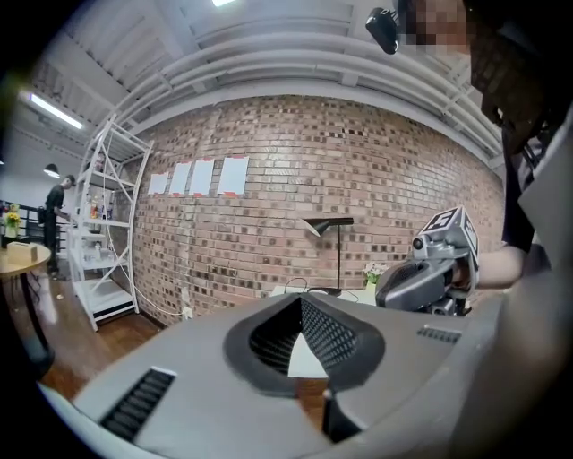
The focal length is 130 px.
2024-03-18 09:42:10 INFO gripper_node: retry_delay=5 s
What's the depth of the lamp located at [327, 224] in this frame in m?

0.755

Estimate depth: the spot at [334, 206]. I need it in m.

0.867

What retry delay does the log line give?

5 s

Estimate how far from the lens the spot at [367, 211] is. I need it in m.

0.859

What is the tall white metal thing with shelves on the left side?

A shelving unit

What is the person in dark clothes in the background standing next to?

The white shelves

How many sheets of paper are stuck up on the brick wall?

There are four sheets of paper on the wall.

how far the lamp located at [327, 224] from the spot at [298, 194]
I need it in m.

0.287

